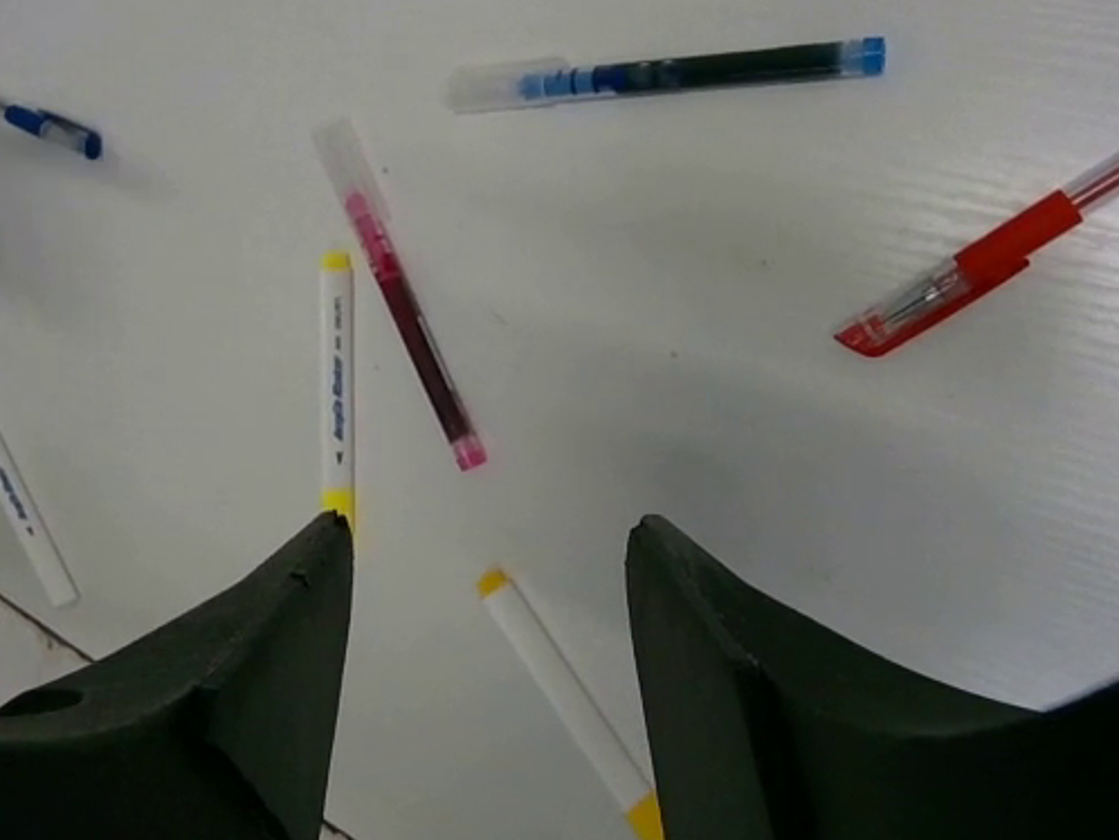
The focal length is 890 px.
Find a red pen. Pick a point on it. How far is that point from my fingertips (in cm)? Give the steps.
Where the fingertips would meet: pixel (489, 532), depth ≈ 14.9 cm
Red pen: pixel (342, 156), depth ≈ 33.8 cm
Ahead = object depth - fingertip depth = 33.8 - 14.9 = 18.9 cm
Right of the fingertips ≈ -6.0 cm
Down from the fingertips ≈ -11.6 cm
Distance = √(ahead² + right² + down²) = √(18.9² + (-6.0)² + (-11.6)²) = 23.0 cm
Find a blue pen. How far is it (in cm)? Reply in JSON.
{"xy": [32, 122], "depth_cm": 41.8}
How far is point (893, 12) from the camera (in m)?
0.240
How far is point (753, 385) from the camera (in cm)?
27.0
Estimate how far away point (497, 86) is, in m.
0.302
